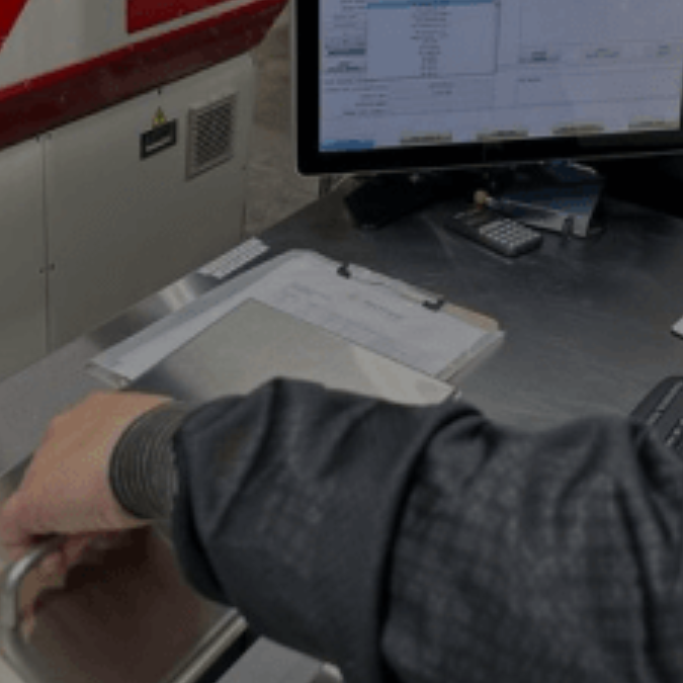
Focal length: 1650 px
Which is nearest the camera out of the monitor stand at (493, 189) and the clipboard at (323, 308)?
the clipboard

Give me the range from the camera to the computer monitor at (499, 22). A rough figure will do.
1.8 m

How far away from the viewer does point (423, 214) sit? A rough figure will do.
1.9 m

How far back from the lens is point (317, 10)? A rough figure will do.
1.7 m

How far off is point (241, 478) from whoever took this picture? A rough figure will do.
1.0 m

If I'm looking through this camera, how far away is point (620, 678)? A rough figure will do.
0.9 m

